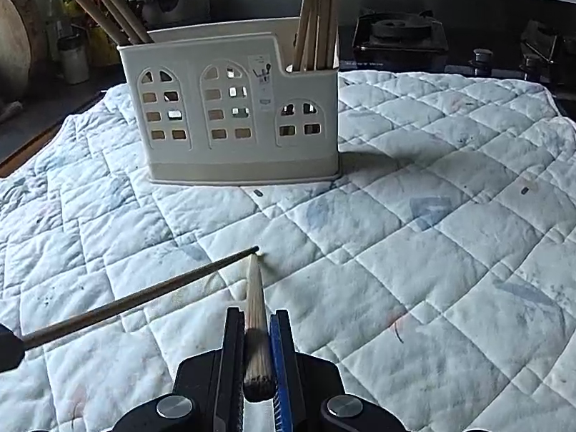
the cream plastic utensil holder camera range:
37.4 cm
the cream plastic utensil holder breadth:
18.2 cm
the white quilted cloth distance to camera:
27.7 cm
